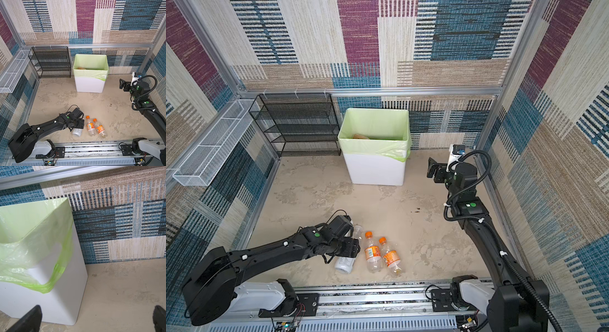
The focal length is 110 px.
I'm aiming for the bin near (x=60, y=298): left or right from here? Left.
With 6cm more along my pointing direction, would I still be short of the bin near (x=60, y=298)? Yes.
